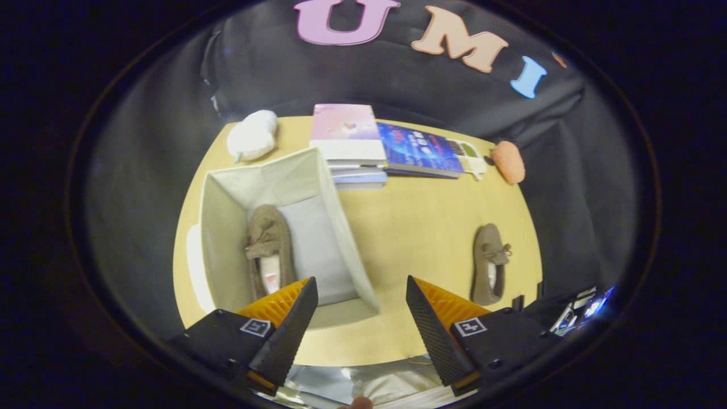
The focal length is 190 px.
**Question:** In terms of distance to the camera, which is greater: pixel [356, 109] or pixel [439, 330]? Format: JSON
**Answer:** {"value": "pixel [356, 109]"}

**Question:** Pixel [361, 73] farther than pixel [485, 247] by? Report lengths in cm. Format: JSON
**Answer:** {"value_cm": 11.2}

**Question:** Figure out whether pixel [443, 80] or pixel [429, 247] is nearer the camera. Format: JSON
**Answer:** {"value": "pixel [429, 247]"}

**Question:** Range to pixel [372, 199]? Report lengths in cm. Format: JSON
**Answer:** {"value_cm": 42.4}

